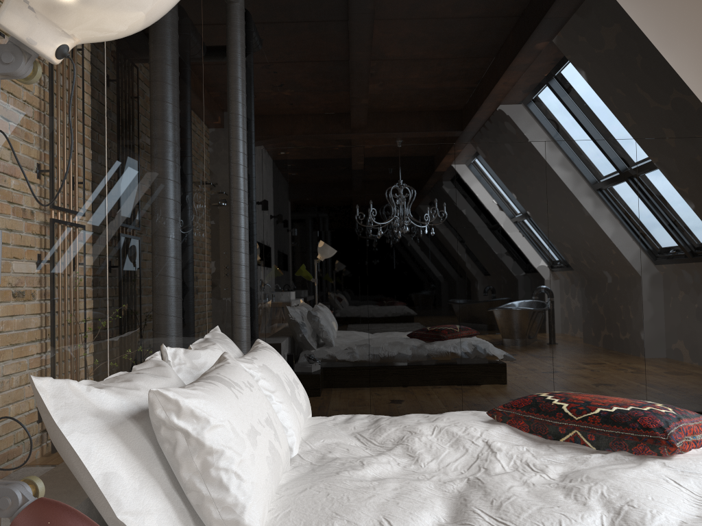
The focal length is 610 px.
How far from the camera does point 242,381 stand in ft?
5.74

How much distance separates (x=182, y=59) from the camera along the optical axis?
10.2ft

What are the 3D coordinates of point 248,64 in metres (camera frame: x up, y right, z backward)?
(1.46, -0.75, -4.47)

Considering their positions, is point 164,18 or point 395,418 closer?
point 395,418

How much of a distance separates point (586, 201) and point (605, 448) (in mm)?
2671

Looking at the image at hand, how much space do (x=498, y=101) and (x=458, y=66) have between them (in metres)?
0.38

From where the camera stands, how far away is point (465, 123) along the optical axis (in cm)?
445

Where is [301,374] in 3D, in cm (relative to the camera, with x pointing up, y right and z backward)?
(-81, -35, -439)

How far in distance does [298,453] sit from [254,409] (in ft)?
1.75

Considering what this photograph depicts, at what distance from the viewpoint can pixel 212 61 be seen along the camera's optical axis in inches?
176

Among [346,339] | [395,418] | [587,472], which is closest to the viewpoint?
[587,472]

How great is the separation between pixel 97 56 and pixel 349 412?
9.96 ft

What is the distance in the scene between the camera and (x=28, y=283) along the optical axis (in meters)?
1.60

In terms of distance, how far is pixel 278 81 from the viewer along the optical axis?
176 inches

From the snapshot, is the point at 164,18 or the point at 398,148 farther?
the point at 398,148

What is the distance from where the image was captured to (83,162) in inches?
76.6

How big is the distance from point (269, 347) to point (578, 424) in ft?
4.21

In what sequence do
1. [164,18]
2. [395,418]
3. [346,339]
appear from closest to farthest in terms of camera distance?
[395,418] → [164,18] → [346,339]

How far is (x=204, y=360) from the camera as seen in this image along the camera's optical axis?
7.23ft

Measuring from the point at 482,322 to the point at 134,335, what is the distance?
8.93 ft

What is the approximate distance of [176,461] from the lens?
1329mm

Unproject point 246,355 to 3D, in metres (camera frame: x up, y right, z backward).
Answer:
(-0.35, -0.40, -2.30)

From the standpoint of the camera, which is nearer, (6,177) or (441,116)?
(6,177)
